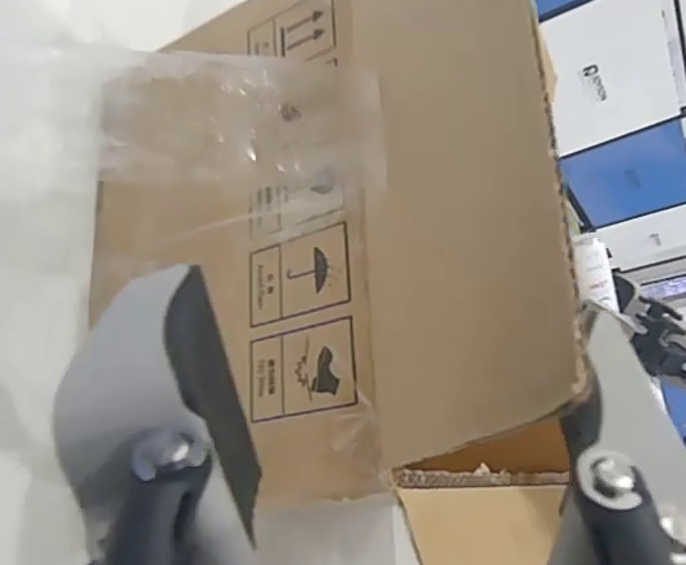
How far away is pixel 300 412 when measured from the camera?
0.742 feet

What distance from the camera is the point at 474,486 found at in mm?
250

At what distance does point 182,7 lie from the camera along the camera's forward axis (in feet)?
1.459

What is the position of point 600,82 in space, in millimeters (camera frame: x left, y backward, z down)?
(-1480, -3513, -1153)

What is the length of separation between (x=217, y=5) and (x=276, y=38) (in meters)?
0.216

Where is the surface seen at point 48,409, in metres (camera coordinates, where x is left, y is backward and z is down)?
(0.132, -0.286, 0.058)

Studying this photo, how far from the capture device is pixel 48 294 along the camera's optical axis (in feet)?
0.995

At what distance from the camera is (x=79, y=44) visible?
0.360 m

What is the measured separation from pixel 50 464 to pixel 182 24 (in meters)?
0.304

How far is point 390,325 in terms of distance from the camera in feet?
0.660

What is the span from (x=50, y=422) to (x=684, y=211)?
188.42 inches

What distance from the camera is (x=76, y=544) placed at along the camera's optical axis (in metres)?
0.276

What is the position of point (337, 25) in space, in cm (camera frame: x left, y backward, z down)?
(0.2, -27.1, -10.9)

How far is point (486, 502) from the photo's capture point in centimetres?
25.1

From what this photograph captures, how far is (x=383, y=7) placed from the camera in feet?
0.741
